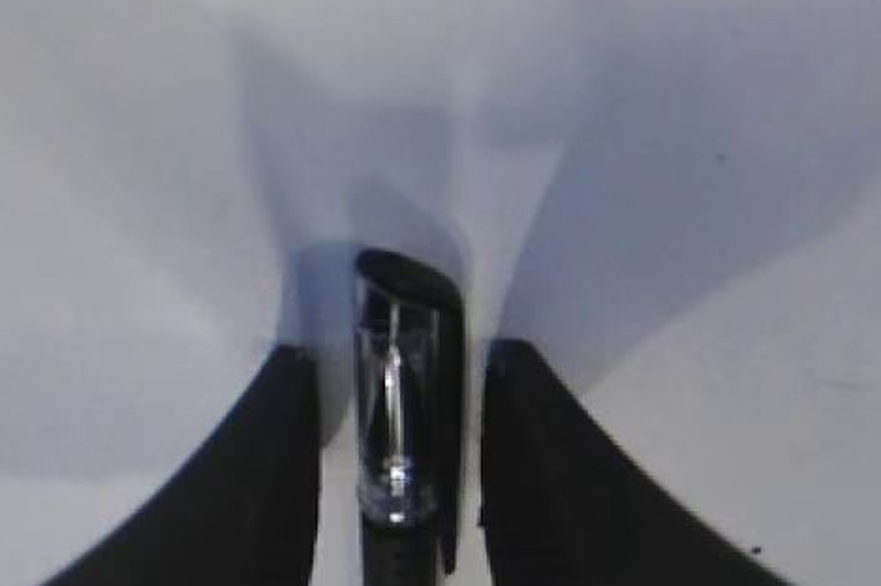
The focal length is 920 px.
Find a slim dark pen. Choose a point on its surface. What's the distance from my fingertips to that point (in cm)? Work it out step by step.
Where the fingertips would meet: at (395, 371), depth ≈ 12.1 cm
Slim dark pen: at (410, 344), depth ≈ 10.9 cm
Forward = object depth − fingertip depth = 10.9 − 12.1 = -1.2 cm
Right of the fingertips ≈ 0.2 cm
Down from the fingertips ≈ -0.6 cm
Distance = √(forward² + right² + down²) = √((-1.2)² + 0.2² + (-0.6)²) = 1.4 cm
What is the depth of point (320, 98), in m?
0.104
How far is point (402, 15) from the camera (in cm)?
9.9
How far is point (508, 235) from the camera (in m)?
0.110
